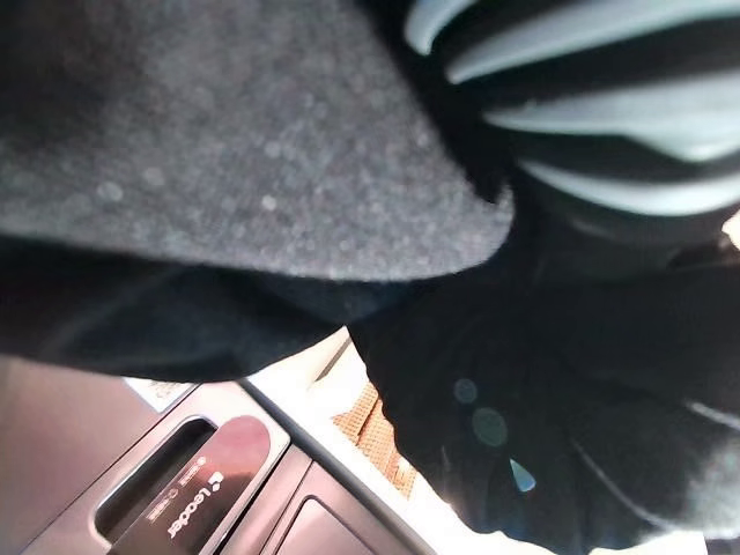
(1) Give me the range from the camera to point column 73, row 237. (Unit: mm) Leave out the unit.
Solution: 66
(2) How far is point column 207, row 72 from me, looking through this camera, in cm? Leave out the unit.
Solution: 5.9
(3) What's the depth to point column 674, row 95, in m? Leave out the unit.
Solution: 0.041
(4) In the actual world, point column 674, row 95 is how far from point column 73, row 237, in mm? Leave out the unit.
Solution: 93
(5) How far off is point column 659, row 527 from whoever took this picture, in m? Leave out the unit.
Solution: 0.074
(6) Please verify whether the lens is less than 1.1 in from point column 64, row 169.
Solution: No.
